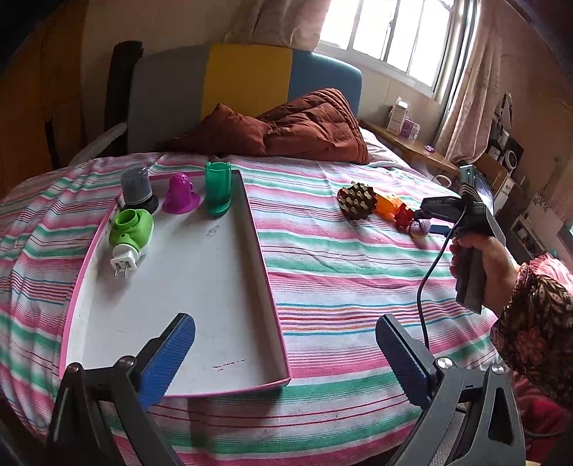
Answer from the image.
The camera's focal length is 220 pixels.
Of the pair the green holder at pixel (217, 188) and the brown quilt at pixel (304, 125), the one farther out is the brown quilt.
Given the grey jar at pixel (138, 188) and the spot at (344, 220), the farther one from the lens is the spot at (344, 220).
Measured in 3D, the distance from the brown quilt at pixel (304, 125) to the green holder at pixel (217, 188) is 323 millimetres.
